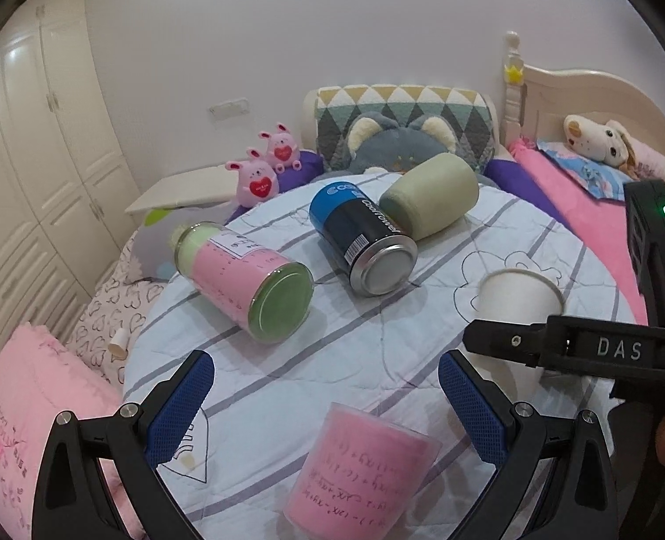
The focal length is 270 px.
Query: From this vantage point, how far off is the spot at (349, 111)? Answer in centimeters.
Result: The depth is 86.6 centimeters.
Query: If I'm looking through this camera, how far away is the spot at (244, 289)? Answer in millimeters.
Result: I'd estimate 178 millimeters.
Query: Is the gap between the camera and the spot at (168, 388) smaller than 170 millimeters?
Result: yes
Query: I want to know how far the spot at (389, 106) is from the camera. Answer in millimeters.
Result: Somewhere near 833 millimeters.
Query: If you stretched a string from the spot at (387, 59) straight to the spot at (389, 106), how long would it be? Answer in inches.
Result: I get 10.1 inches.
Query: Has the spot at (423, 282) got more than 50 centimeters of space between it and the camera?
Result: no
